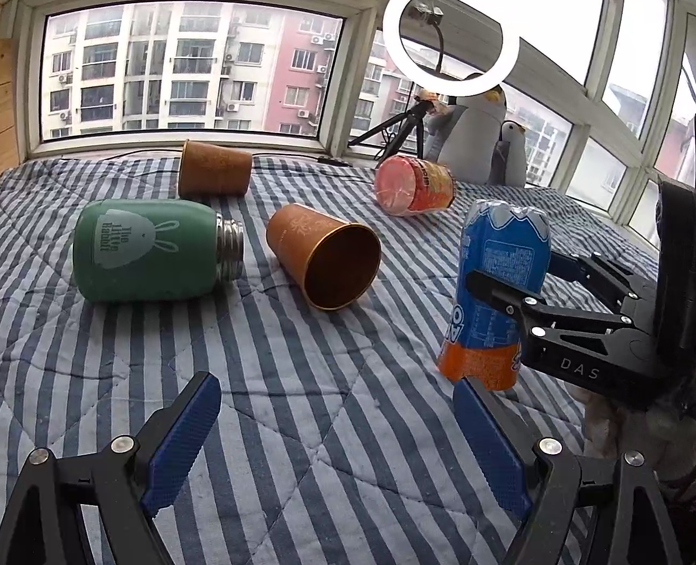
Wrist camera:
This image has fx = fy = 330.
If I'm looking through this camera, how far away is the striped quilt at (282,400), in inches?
7.2 in.

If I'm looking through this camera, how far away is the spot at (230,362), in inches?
7.7 in.

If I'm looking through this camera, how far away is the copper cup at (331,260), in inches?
11.0 in.

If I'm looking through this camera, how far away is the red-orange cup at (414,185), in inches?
15.9 in.

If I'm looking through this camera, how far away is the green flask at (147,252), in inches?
7.2 in.

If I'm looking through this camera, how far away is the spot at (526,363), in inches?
5.4 in.

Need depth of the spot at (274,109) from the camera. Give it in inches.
24.5 in.

